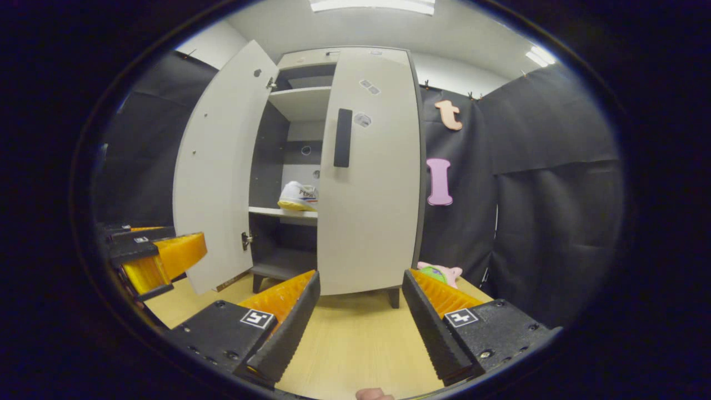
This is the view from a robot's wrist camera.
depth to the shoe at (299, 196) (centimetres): 42
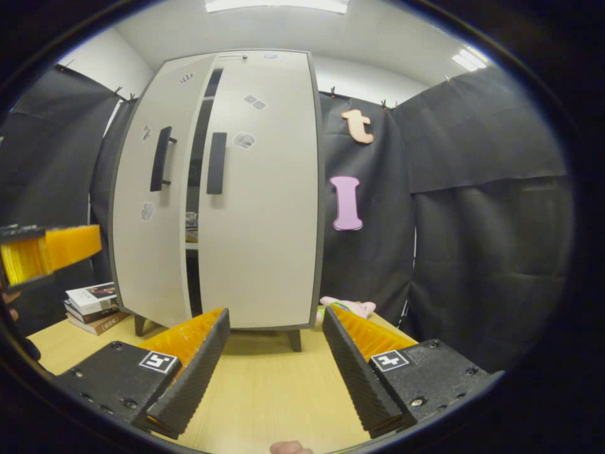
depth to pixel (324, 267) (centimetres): 99
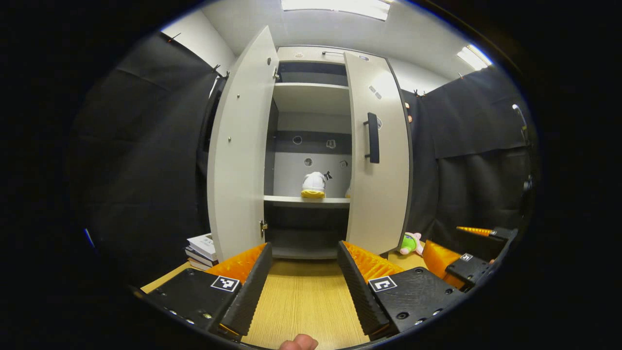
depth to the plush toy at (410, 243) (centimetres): 52
